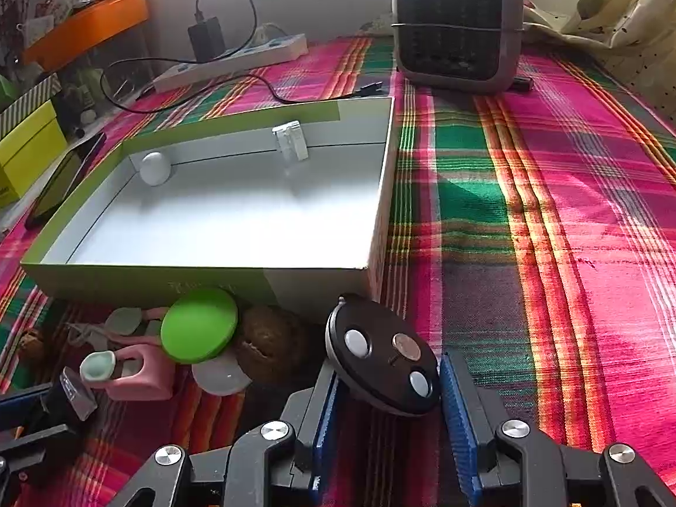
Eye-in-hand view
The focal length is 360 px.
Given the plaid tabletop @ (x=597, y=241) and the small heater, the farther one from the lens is the small heater.
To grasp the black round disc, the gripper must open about 0.043 m.
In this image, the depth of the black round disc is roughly 0.106 m.
